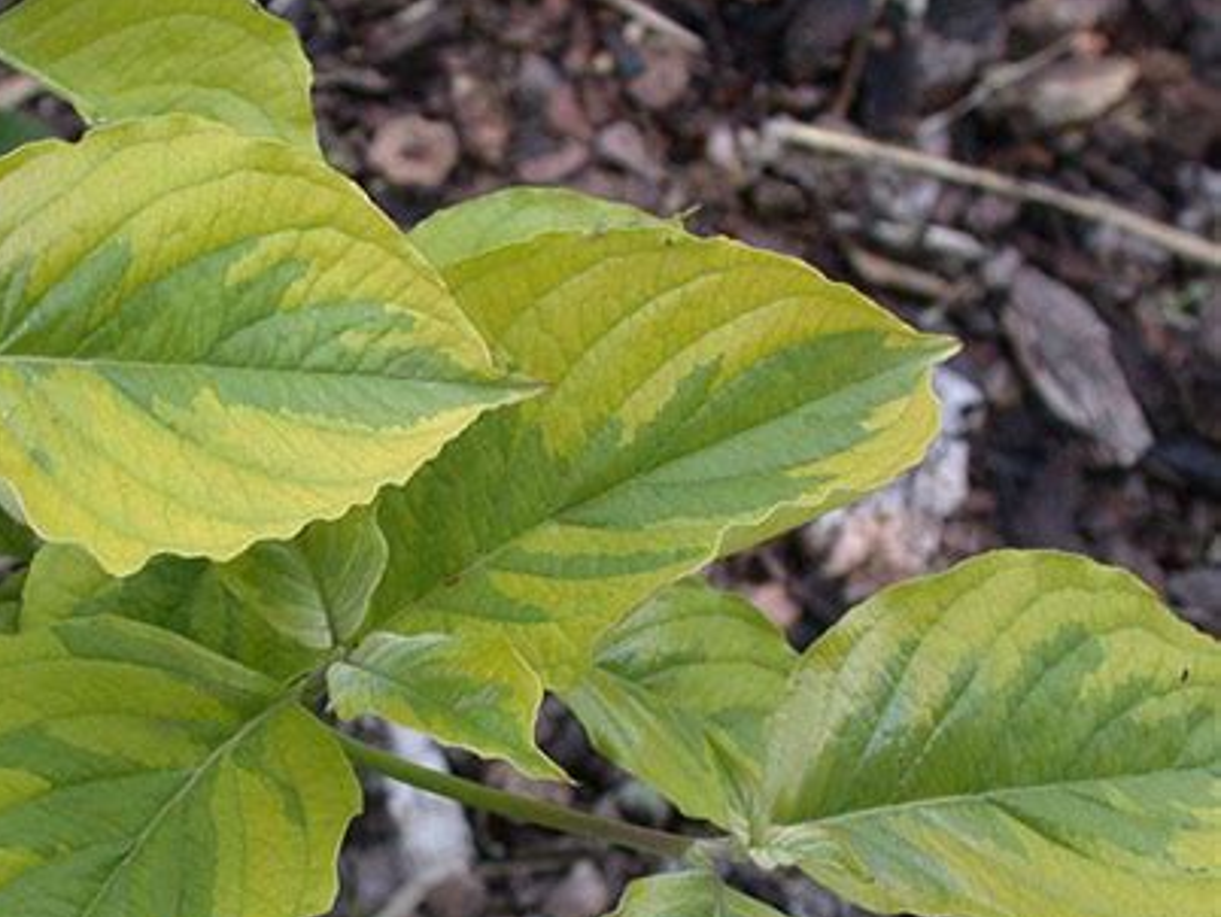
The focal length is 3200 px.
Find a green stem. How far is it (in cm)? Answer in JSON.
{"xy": [533, 809], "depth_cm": 44.7}
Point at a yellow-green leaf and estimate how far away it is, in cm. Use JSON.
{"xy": [174, 341], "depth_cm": 40.2}
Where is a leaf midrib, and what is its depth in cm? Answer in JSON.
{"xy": [211, 368], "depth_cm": 40.3}
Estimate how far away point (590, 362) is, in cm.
43.3
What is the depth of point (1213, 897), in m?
0.441
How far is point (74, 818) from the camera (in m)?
0.434
